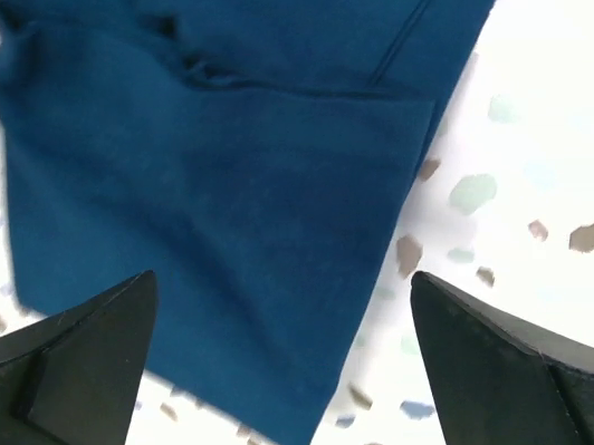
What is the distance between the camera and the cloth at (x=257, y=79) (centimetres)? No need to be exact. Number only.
18

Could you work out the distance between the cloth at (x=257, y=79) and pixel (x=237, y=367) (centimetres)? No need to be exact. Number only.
14

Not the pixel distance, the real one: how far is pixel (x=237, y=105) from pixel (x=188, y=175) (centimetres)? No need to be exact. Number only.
4

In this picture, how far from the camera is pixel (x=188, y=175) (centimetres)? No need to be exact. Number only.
20

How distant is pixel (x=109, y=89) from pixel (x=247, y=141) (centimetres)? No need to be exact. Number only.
8

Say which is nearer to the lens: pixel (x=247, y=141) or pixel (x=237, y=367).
pixel (x=247, y=141)

